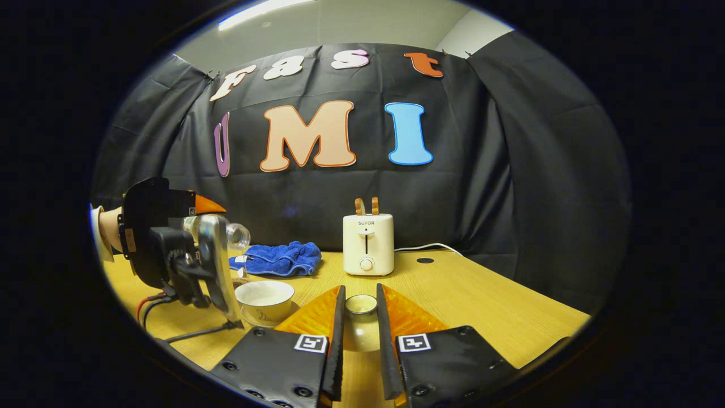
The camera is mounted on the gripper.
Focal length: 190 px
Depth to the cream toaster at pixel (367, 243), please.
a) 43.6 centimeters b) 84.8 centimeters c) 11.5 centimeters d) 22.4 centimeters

a) 43.6 centimeters

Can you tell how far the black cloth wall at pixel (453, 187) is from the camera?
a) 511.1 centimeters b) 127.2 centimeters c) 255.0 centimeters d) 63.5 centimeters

d) 63.5 centimeters

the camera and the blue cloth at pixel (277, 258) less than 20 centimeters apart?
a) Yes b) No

b) No

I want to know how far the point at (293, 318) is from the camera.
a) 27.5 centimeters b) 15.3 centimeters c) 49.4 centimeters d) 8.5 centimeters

d) 8.5 centimeters

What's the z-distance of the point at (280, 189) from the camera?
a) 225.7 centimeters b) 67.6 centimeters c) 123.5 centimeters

b) 67.6 centimeters

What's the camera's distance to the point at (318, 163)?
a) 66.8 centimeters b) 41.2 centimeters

a) 66.8 centimeters

